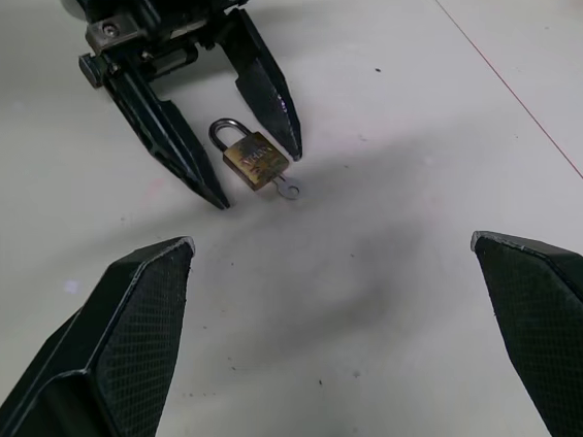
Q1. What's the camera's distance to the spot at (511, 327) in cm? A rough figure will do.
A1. Approximately 9 centimeters.

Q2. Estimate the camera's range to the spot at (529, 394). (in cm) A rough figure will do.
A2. It's roughly 8 centimeters from the lens.

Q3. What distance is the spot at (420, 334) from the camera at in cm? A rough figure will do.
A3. That's 18 centimeters.

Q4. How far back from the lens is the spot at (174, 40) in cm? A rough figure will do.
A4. 18 centimeters.

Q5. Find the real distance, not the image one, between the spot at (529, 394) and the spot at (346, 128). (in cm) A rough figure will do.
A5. Roughly 17 centimeters in a straight line.

